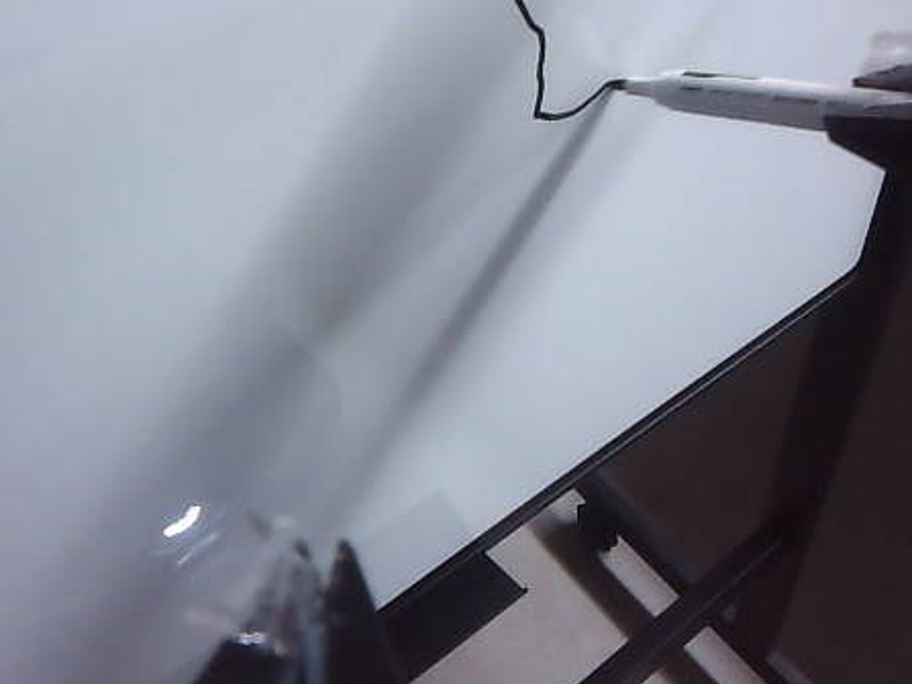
Compute the lateral displacement of the L-like hook at pixel (547, 80) from the center of the fingertips. (Unit: inches) Tell me briefly. -> Close to 2.3 inches to the right.
Looking at this photo, what's the depth of the L-like hook at pixel (547, 80) (inches)? Tell me briefly. -> Close to 13.3 inches.
